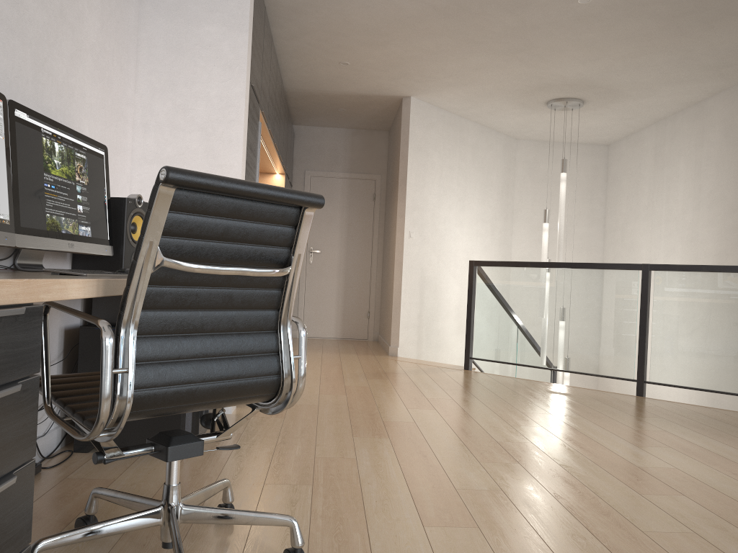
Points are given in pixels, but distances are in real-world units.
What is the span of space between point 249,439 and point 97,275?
1445mm

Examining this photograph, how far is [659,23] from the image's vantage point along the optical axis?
454 cm

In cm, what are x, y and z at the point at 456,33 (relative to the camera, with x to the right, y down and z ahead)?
(67, -186, 490)

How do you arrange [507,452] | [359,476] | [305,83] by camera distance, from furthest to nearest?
[305,83]
[507,452]
[359,476]

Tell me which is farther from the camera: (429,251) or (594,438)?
(429,251)

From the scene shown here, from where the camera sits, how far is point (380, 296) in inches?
322

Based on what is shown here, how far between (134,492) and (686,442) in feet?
9.03

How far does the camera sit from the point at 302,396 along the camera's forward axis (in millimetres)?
4151

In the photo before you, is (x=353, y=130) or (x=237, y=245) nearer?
(x=237, y=245)

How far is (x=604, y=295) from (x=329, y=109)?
3.81m

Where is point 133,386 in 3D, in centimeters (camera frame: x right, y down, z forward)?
(-51, 24, 139)

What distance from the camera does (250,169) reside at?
3945 mm

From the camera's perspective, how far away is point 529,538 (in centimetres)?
198

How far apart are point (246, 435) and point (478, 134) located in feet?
18.0

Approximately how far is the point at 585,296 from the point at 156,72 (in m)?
3.57

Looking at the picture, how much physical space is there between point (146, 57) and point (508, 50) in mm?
2972

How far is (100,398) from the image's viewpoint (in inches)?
52.3

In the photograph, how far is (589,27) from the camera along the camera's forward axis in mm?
4671

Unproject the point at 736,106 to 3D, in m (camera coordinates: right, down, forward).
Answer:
(3.31, -1.53, 5.75)

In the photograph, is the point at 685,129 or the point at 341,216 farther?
the point at 341,216

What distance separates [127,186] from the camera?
346 centimetres

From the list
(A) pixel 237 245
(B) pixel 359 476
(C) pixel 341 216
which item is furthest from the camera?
(C) pixel 341 216

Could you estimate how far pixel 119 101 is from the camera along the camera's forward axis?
129 inches
